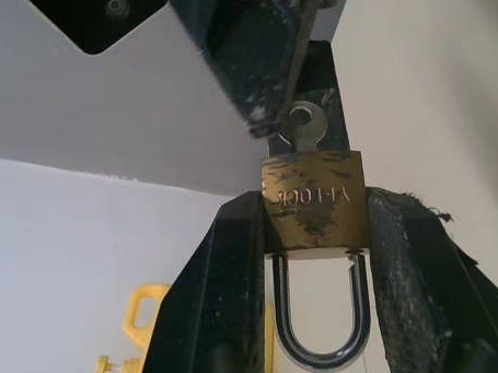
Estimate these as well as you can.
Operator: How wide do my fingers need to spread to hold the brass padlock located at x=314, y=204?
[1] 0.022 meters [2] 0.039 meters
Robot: 1
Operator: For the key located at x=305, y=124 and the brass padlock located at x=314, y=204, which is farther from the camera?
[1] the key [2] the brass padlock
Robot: 1
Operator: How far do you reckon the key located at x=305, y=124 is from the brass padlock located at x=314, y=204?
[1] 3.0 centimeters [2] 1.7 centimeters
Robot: 1
